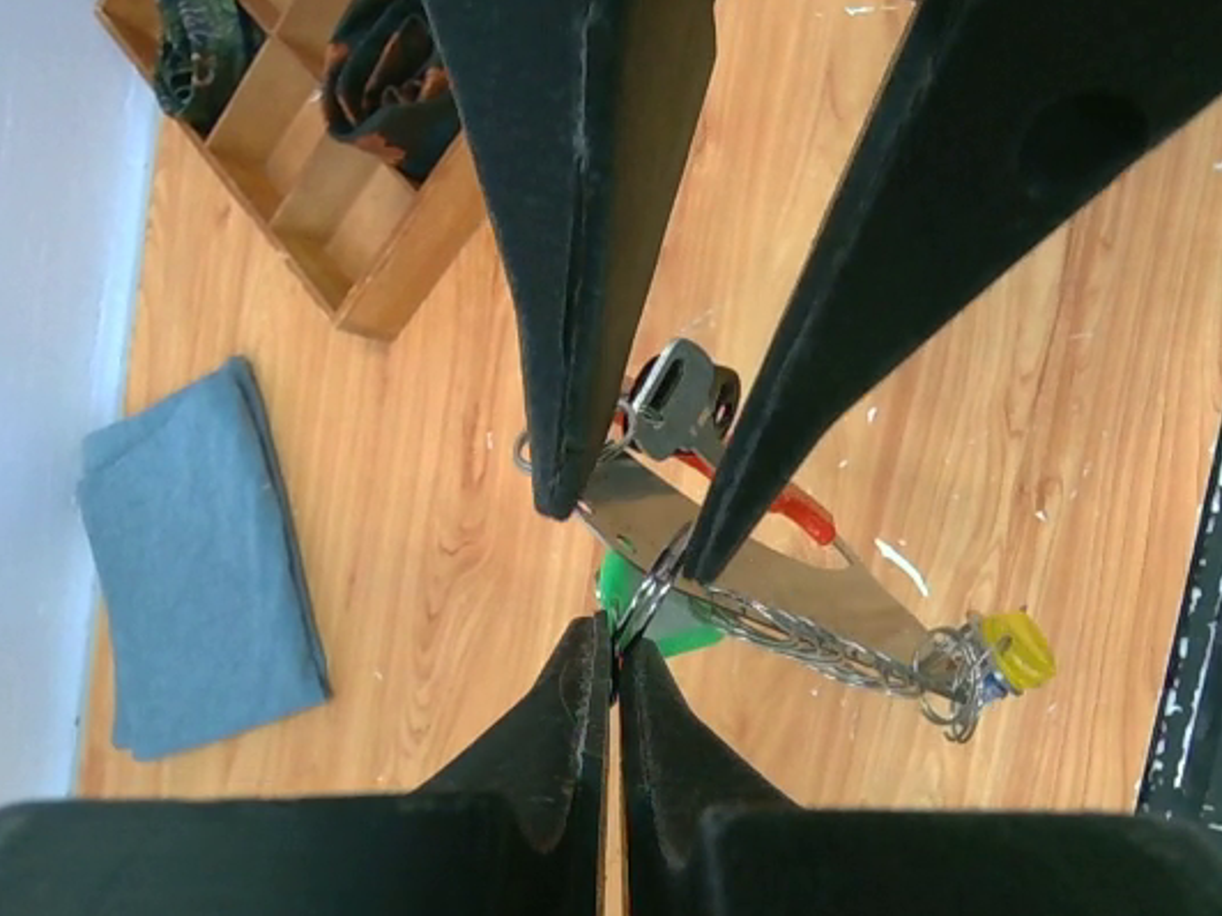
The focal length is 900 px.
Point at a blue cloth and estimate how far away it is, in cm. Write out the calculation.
Position in the image: (182, 500)
Edges: (149, 408), (227, 734)
Span in the image = √((227 − 149)² + (734 − 408)²) = 335 px
Real span ≈ 23.5 cm
Depth = focal length × real span ÷ span in the image = 900 × 23.5 ÷ 335 = 63.1 cm
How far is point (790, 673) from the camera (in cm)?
43.5
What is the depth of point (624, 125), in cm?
7.8
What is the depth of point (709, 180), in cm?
45.6
